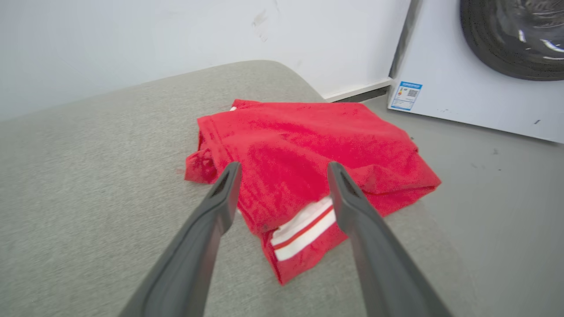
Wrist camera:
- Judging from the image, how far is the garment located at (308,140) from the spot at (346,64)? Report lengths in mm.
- Looks like 646 mm.
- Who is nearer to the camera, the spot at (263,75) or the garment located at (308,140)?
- It's the garment located at (308,140).
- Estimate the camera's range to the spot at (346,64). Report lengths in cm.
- Its depth is about 74.7 cm.
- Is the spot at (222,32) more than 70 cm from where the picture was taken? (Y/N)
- N
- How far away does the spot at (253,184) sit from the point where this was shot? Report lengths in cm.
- Close to 18.1 cm.
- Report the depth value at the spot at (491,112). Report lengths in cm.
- The depth is 71.1 cm.
